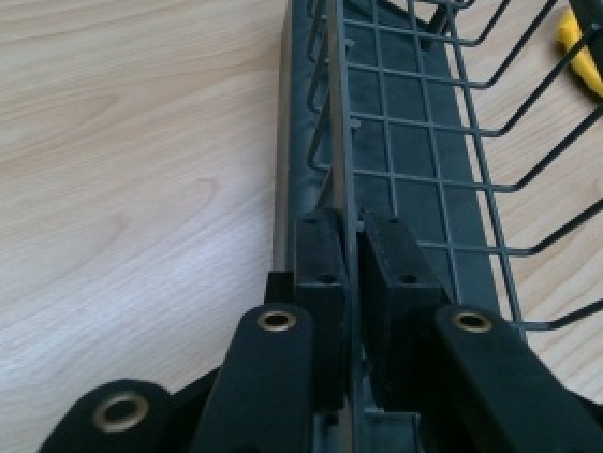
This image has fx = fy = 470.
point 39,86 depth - 21.6 cm
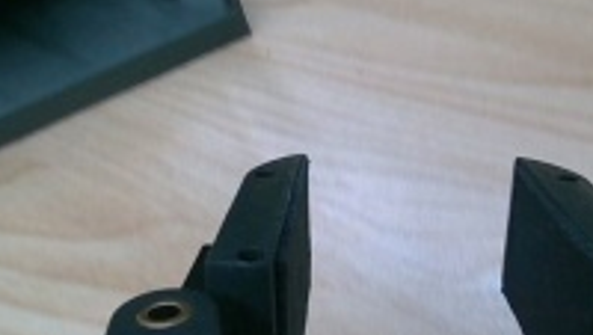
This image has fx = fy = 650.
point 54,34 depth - 23.4 cm
